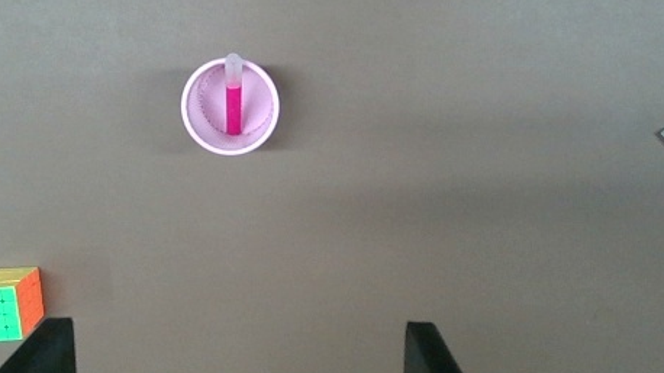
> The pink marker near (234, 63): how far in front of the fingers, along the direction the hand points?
~34.2 cm.
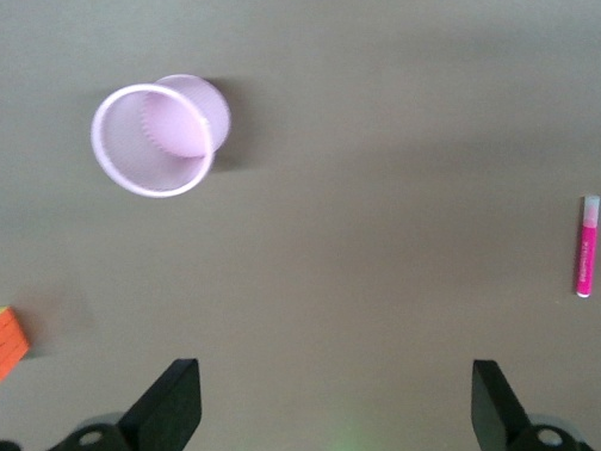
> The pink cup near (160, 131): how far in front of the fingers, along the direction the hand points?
~28.9 cm.
